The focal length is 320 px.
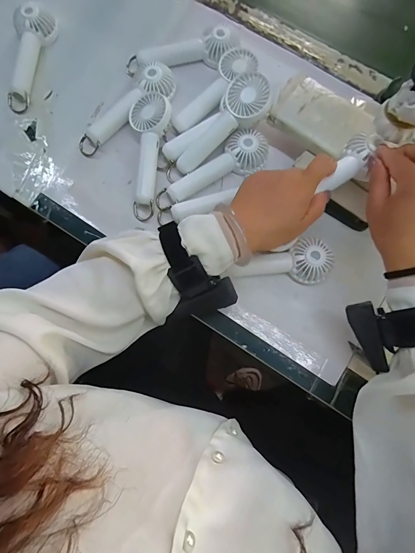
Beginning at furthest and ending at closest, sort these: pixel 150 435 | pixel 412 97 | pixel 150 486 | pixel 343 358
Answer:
1. pixel 343 358
2. pixel 412 97
3. pixel 150 435
4. pixel 150 486

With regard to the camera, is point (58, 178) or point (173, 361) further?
point (173, 361)

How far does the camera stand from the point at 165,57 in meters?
0.458

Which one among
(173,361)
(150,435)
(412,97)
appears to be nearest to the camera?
(150,435)

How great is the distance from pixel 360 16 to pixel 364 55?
59 mm

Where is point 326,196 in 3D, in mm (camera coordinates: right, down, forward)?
(130, -87, 350)

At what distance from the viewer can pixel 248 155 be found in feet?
1.355

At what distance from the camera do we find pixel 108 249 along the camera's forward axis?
301mm

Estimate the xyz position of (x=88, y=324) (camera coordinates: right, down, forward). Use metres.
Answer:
(-0.115, 0.046, 0.309)

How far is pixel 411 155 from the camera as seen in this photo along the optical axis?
12.62 inches

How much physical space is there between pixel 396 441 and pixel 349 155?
29.8 centimetres

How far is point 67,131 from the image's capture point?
0.448m

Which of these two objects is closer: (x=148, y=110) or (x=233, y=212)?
(x=233, y=212)

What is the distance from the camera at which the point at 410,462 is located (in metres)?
0.277

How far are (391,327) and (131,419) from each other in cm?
26.2

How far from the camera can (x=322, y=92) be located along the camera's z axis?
15.89 inches

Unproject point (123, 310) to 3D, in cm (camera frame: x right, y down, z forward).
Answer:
(-8.6, 3.5, 32.5)

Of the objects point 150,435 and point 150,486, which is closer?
point 150,486

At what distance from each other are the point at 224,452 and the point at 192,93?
1.539 feet

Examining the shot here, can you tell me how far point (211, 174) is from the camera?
425 mm

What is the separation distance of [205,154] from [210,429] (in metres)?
0.333

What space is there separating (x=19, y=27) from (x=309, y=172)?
47.2cm

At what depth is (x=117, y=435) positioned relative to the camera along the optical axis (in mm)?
221
